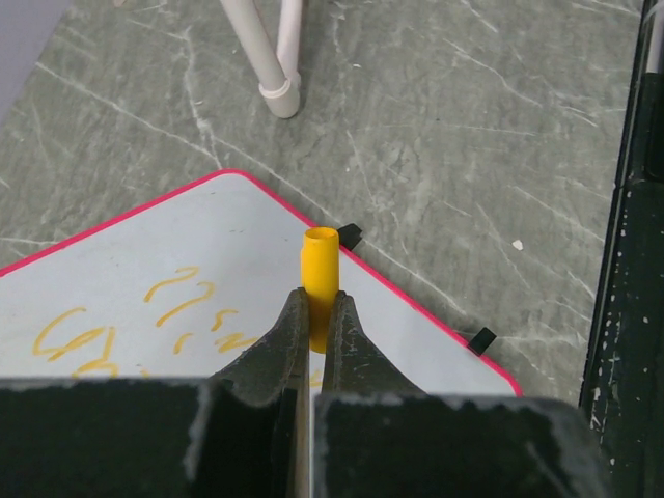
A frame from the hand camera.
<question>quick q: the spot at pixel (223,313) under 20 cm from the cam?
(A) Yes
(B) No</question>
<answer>(B) No</answer>
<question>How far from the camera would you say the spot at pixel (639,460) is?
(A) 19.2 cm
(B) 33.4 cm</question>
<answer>(B) 33.4 cm</answer>
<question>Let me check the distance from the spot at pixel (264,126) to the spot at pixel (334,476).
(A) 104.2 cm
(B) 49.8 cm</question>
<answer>(B) 49.8 cm</answer>
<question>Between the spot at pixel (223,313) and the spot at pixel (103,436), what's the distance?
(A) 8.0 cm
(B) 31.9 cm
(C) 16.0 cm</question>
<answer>(B) 31.9 cm</answer>
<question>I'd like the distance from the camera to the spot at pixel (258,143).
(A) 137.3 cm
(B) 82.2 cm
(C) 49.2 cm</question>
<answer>(C) 49.2 cm</answer>
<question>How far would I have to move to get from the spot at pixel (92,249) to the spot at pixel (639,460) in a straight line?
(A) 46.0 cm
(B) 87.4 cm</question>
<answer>(A) 46.0 cm</answer>
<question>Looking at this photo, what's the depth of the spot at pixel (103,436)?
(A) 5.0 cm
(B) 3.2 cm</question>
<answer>(B) 3.2 cm</answer>
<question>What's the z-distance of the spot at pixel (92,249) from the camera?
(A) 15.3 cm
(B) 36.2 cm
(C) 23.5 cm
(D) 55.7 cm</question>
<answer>(B) 36.2 cm</answer>
